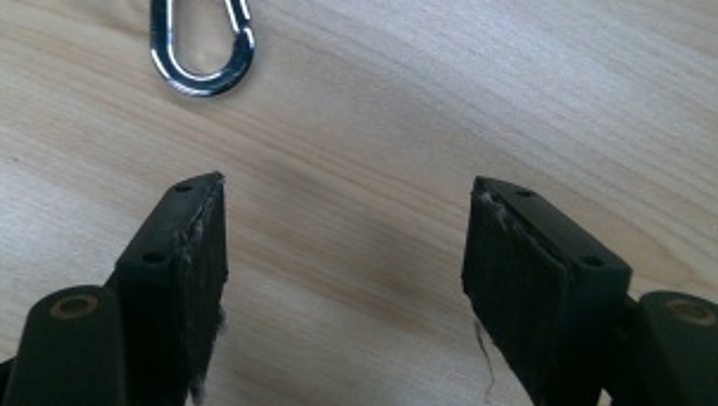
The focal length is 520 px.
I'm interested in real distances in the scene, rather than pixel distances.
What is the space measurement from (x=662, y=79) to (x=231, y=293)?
117 mm

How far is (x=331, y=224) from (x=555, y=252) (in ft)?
0.190

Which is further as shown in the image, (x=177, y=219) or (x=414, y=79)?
(x=414, y=79)

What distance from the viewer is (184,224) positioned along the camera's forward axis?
0.077m

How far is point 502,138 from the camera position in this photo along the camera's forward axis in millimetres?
129

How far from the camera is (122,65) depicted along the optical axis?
11.4 cm

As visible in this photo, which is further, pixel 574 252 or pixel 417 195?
pixel 417 195

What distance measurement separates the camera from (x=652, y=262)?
13.7 centimetres

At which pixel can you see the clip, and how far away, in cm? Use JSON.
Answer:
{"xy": [198, 27], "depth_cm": 11.7}

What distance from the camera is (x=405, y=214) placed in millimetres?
126

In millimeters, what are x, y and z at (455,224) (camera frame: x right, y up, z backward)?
(23, -5, -128)

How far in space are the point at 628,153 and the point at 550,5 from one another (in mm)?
41

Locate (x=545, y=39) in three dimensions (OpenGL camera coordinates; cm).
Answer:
(4.4, 4.0, -12.9)

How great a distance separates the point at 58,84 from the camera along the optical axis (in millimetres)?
112

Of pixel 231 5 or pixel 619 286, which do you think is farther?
pixel 231 5

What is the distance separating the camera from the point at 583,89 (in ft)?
0.431

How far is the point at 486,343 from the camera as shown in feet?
0.430

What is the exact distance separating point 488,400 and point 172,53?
0.371 feet
